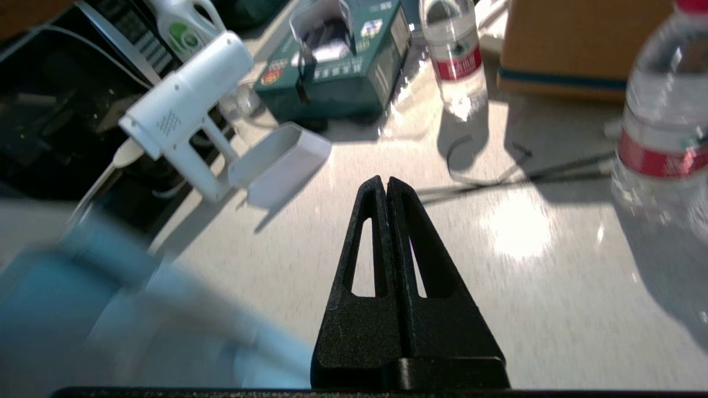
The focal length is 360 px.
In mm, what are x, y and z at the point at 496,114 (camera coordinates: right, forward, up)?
(196, 496, 121)

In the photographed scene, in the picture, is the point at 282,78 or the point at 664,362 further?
the point at 282,78

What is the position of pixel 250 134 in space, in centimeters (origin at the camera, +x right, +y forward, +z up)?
(-20.3, 68.5, 12.8)

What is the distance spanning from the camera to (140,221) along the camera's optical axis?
666 millimetres

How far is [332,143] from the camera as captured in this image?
1.957 feet

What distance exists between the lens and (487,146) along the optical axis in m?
0.47

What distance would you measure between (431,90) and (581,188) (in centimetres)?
28.1

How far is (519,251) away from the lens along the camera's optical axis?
36.7cm

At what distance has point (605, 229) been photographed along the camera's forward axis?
351mm

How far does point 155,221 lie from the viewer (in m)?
0.64

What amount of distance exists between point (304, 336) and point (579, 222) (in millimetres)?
313

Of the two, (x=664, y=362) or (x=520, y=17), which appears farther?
(x=520, y=17)

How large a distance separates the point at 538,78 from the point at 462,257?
0.25 metres

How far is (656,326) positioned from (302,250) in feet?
1.21

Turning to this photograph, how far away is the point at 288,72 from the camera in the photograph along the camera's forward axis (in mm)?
632

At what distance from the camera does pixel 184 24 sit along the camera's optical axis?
77.6 centimetres

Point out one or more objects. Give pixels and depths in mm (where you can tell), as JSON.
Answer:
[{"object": "green box", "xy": [339, 64]}, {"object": "white counter", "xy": [531, 288], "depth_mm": 341}]

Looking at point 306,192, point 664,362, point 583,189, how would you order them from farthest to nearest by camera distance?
point 306,192 > point 583,189 > point 664,362
